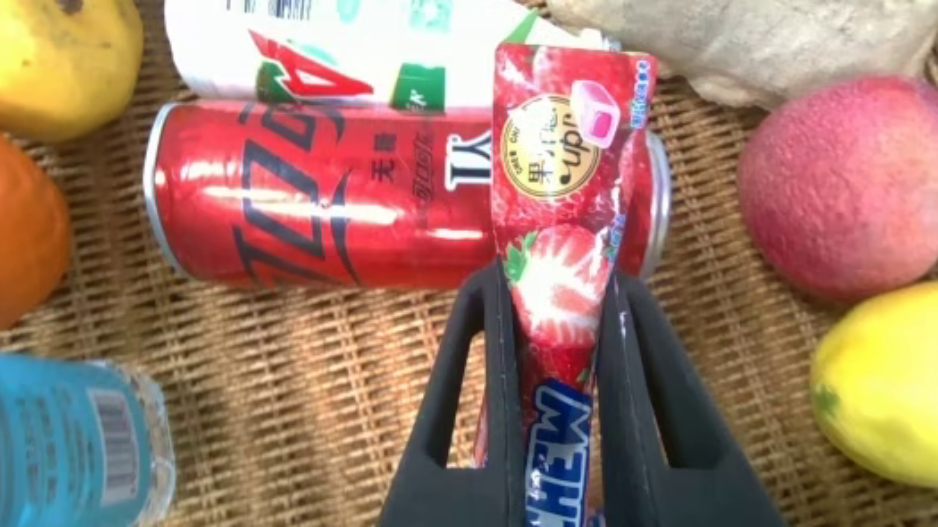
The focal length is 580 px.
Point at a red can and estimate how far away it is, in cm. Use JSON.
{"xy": [315, 195], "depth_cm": 16.3}
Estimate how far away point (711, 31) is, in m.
0.201
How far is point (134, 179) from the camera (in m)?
0.215
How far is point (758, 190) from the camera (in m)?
0.193
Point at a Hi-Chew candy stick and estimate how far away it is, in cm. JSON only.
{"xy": [572, 92], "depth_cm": 10.6}
